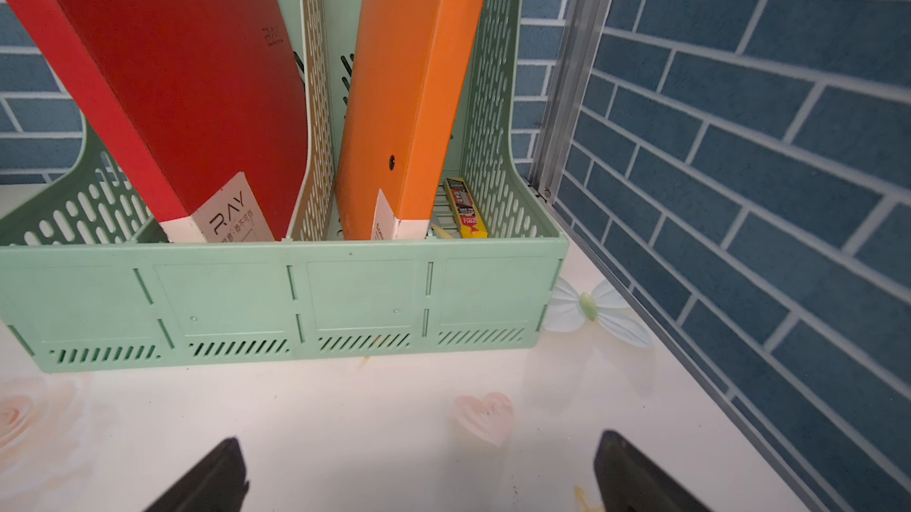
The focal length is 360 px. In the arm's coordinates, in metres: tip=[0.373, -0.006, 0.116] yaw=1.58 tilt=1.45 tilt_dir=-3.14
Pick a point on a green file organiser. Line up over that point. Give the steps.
Green file organiser: at (256, 301)
Spot straight below the gripper: below the image
Error right in the image ≈ -0.090 m
Error up in the image ≈ 0.107 m
Image right, in the arm's axes = (cos(yaw), sin(yaw)) = (cos(1.58), sin(1.58)) = (-0.009, 1.000)
Image up, in the arm's axes = (-sin(yaw), cos(yaw)) = (-1.000, -0.009)
Move = error right * image right + error up * image up = -0.090 * (-0.009, 1.000) + 0.107 * (-1.000, -0.009) = (-0.106, -0.091) m
Goal = tip + move = (0.373, -0.006) + (-0.106, -0.091) = (0.267, -0.097) m
Distance to move = sqrt((-0.106)^2 + (-0.091)^2) = 0.140 m
Already lined up (within 0.02 m)? 0.140 >= 0.02, so no
